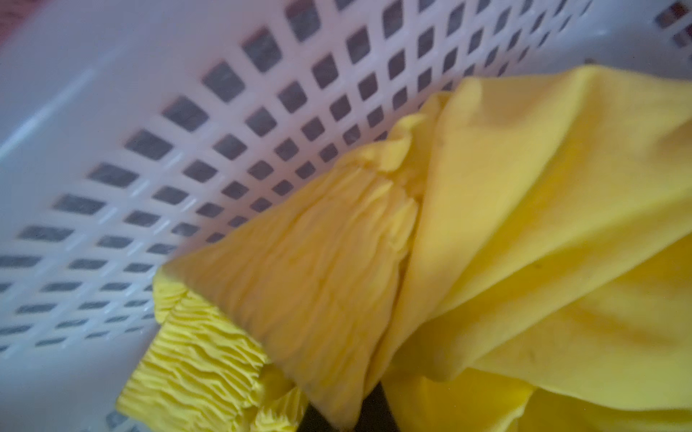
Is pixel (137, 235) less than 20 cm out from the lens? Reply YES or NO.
YES

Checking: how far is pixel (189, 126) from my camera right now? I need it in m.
It's roughly 0.067 m from the lens.

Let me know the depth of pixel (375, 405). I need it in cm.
About 6.3 cm.

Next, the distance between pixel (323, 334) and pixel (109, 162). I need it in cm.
I get 7.4 cm.

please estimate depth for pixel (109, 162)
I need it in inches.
About 2.5 in from the camera.

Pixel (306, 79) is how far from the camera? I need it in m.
Close to 0.072 m.

